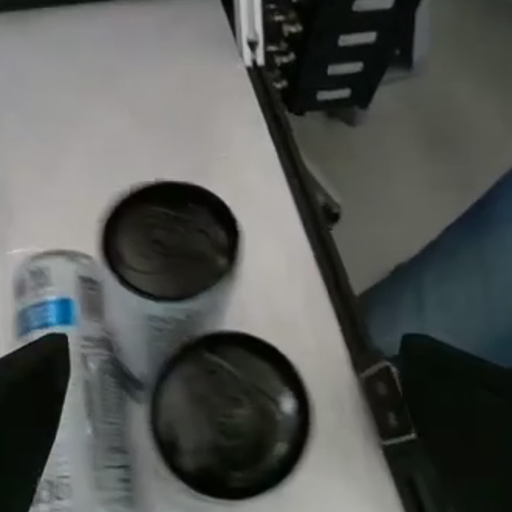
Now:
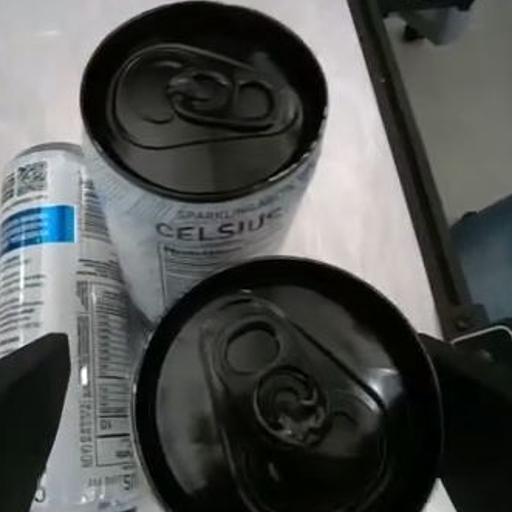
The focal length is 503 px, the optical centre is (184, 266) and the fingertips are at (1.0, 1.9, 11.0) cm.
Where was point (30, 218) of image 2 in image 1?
[40, 309]
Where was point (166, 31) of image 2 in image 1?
[146, 200]
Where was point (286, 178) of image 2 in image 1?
[217, 283]
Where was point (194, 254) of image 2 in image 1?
[170, 332]
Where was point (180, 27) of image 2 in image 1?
[154, 196]
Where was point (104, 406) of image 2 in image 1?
[107, 445]
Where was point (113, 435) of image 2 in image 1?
[115, 466]
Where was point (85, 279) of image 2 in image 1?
[87, 351]
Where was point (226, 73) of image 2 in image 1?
[182, 225]
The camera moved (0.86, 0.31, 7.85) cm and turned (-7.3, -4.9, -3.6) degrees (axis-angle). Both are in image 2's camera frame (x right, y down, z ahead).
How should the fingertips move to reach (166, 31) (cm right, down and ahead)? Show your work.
Same point in image 1: (146, 200)
Lens distortion: small
With the camera's turn undone = (146, 200) rotated by (7.3, 4.9, 3.6) degrees = (195, 133)
Shift in y = 133 − 31 = 102 px
Pixels from centre = 133 − 266 = -133 px
Depth = (focal length × move down − pixels from centre × move ahead) / shift = (503 × 0.31 − (-133) × 7.85) / 102 = (155.93 − (-1044.05)) / 102 = 1199.98 / 102 = 11.8 cm
Right of the camera = (x − centre x) × depth / focal length = (166 − 184) × 11.8 / 503 = -0.4 cm
Down from the camera = (y − centre y) × depth / focal length = (31 − 266) × 11.8 / 503 = -5.5 cm
Offset = (right, down, depth) − fingertips = (-0.4, -5.5, 11.8) − (1.0, 1.9, 11.0) = (-1.4, -7.4, 0.8) cm
Would closing now pinch that exact spot? no
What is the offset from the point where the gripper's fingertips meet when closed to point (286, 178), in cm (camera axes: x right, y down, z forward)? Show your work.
Same point in image 1: (217, 283)
Lens distortion: small
With the camera's turn undone = (217, 283) rotated by (7.3, 4.9, 3.6) degrees = (262, 222)
Shift in y = 222 − 178 = 44 px
Pixels from centre = 222 − 266 = -44 px
Depth = (focal length × move down − pixels from centre × move ahead) / shift = (503 × 0.31 − (-44) × 7.85) / 44 = (155.93 − (-345.4)) / 44 = 501.33 / 44 = 11.4 cm
Right of the camera = (x − centre x) × depth / focal length = (286 − 184) × 11.4 / 503 = 2.3 cm
Down from the camera = (y − centre y) × depth / focal length = (178 − 266) × 11.4 / 503 = -2.0 cm
Offset = (right, down, depth) − fingertips = (2.3, -2.0, 11.4) − (1.0, 1.9, 11.0) = (1.3, -3.9, 0.4) cm
Would closing now pinch that exact spot? no
